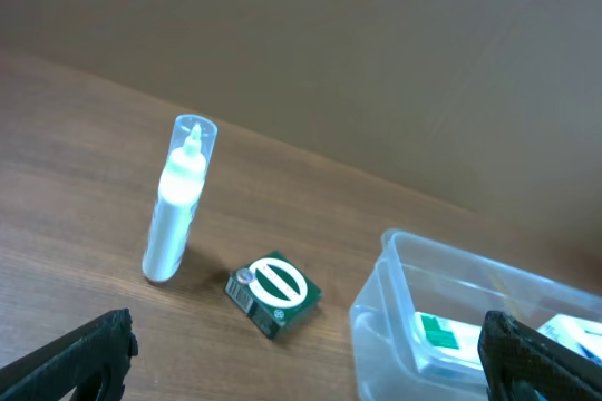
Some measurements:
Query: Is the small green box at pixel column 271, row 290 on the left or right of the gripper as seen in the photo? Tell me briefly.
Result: Left.
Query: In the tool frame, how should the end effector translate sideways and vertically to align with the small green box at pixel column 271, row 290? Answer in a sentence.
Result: Shift 3.1 cm to the left and 13.3 cm down.
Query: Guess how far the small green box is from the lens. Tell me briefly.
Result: Looks like 31.1 cm.
